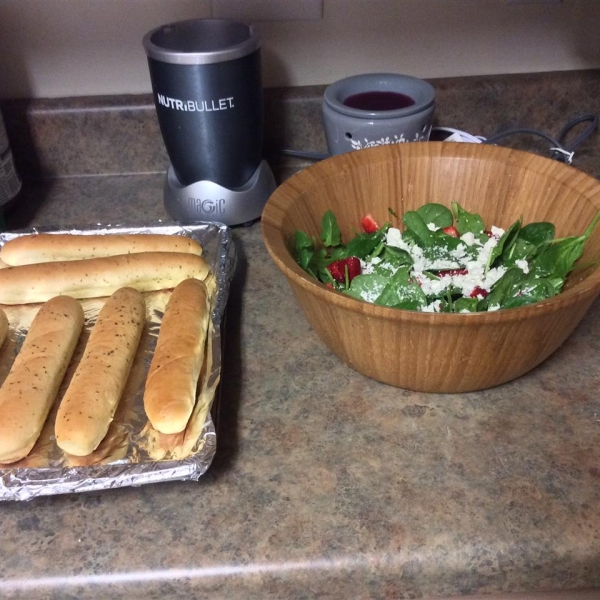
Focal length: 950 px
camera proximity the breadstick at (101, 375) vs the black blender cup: The breadstick.
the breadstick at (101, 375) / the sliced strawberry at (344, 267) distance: 0.229 meters.
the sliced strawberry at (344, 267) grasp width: 0.027 meters.
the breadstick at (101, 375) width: 0.040 meters.
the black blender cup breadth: 0.101 meters.
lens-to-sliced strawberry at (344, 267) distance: 0.834 meters.
